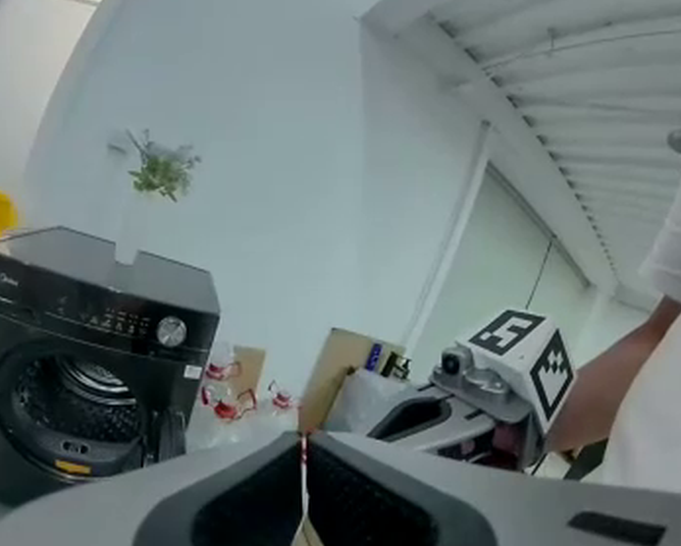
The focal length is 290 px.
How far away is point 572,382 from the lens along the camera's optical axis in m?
0.205

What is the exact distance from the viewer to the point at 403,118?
1590 mm

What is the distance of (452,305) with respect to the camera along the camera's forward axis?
7.574 feet

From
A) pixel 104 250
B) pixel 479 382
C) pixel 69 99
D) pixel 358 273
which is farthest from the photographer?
pixel 358 273

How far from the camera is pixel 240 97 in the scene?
1.186 meters

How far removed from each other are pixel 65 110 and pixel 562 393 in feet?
5.473

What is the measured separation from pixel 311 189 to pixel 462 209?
108.3cm

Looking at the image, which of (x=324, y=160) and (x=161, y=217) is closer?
(x=161, y=217)

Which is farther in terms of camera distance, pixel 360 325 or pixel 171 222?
pixel 360 325

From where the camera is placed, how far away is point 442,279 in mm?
1988

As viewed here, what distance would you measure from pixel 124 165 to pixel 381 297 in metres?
1.513

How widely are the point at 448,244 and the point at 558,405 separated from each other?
186.4 centimetres

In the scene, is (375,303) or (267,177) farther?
(375,303)

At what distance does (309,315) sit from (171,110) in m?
1.194

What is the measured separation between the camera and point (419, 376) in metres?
2.299

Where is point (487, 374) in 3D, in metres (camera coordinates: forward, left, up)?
(0.221, -0.120, -0.079)

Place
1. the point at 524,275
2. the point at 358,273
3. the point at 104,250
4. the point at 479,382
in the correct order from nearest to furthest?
the point at 479,382 → the point at 104,250 → the point at 358,273 → the point at 524,275

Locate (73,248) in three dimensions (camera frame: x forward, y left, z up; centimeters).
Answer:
(62.3, 72.0, 8.0)

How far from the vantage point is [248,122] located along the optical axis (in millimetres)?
1227

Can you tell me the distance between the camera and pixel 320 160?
55.88 inches

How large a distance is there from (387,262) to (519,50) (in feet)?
4.748

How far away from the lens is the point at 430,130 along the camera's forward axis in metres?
1.698

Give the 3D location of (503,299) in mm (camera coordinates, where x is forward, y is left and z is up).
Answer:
(2701, -1565, -236)
